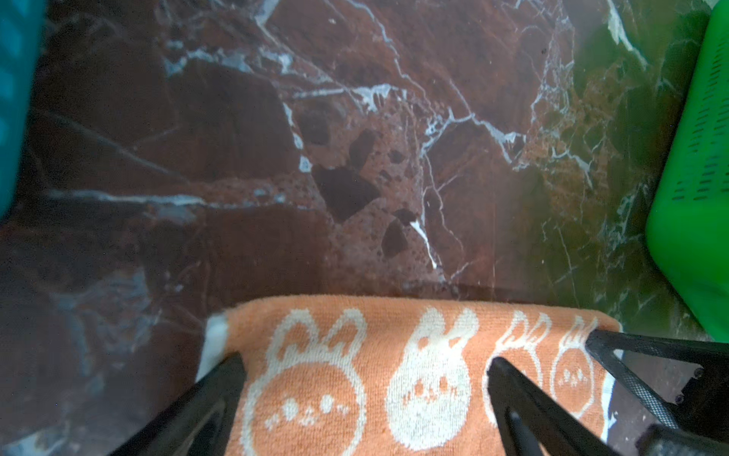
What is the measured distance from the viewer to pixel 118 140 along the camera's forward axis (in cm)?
8.6

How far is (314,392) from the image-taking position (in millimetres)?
105

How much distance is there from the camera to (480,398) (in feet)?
0.463

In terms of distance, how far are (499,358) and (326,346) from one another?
0.065 m

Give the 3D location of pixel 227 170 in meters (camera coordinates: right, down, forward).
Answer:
(-0.052, -0.020, 0.099)

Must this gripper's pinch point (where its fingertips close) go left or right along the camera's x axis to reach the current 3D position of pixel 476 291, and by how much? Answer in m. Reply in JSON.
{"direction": "right", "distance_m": 0.066}

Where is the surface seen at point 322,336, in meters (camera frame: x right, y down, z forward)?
(-0.017, 0.042, 0.106)

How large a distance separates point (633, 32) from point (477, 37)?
0.604 feet

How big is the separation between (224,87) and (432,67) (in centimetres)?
10.2

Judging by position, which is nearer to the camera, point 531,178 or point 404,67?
point 404,67

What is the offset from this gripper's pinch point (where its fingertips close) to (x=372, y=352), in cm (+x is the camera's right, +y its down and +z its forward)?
(0.5, 0.1, 2.0)

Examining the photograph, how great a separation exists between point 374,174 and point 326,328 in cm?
6.8

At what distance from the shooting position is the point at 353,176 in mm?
119

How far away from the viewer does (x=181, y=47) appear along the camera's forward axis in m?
0.093

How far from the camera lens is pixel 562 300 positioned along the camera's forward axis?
178 mm

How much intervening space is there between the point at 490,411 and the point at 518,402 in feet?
0.288

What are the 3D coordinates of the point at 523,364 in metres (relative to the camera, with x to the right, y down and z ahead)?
(0.097, 0.078, 0.155)

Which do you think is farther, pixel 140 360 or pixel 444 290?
pixel 444 290

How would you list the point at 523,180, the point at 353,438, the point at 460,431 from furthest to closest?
the point at 523,180
the point at 460,431
the point at 353,438

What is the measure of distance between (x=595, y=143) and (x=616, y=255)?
0.279 feet

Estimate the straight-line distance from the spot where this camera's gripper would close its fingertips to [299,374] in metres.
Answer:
0.027

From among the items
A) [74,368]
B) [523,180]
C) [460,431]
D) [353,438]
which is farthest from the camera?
[523,180]

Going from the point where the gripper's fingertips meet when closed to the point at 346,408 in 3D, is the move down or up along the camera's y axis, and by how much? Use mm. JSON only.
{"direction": "down", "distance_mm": 22}

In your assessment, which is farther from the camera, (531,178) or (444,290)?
(531,178)

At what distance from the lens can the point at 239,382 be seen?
0.095 meters

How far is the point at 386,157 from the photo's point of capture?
0.411 feet

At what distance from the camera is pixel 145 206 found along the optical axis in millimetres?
89
